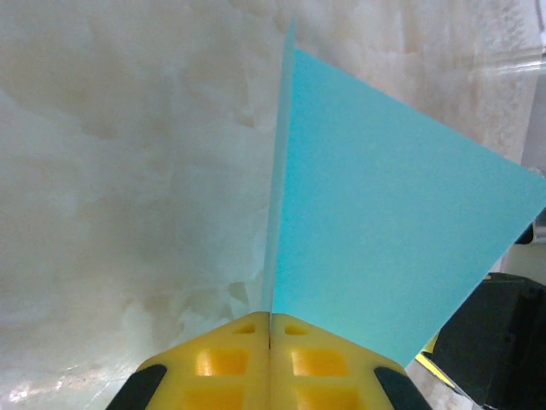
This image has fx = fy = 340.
From where the picture was taken, the spot at pixel (264,202) is about 147 mm away.
From where the picture was taken, the spot at pixel (235,376) is about 60 mm away.
The spot at pixel (493,382) has a depth from the camera of 149 mm.
From where the picture was taken, the spot at pixel (107,177) is about 99 mm away.
In camera coordinates, the spot at pixel (209,294) has a depth of 132 mm.
The camera depth at the spot at pixel (328,252) is 135 mm.
